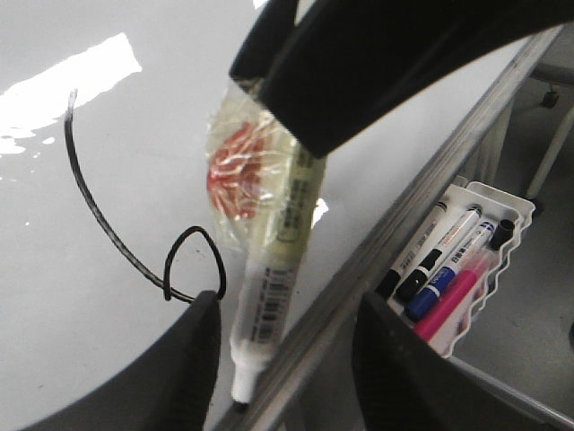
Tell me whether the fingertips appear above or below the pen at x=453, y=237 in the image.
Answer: below
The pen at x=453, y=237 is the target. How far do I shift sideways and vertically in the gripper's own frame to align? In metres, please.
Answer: 0.179m to the right, 0.130m down
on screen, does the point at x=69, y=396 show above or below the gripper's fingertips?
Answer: below
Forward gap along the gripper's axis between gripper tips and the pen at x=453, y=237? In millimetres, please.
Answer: 322mm
